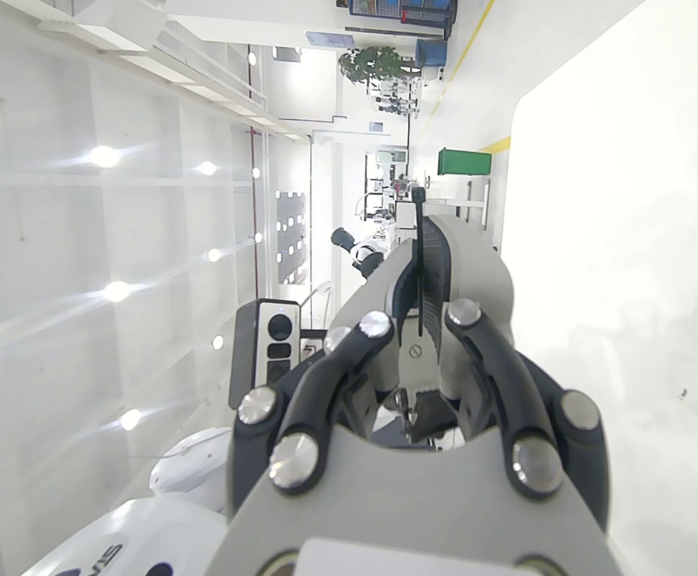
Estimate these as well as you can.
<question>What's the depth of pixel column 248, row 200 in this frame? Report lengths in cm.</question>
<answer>687.4 cm</answer>
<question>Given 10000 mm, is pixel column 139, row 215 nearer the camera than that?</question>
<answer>yep</answer>
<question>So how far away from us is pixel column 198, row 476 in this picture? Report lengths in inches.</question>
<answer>24.5 in</answer>
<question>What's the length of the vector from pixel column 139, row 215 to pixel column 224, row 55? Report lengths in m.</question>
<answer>3.077 m</answer>
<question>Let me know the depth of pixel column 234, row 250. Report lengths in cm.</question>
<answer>659.1 cm</answer>
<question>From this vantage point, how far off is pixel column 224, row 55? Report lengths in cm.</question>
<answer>543.6 cm</answer>
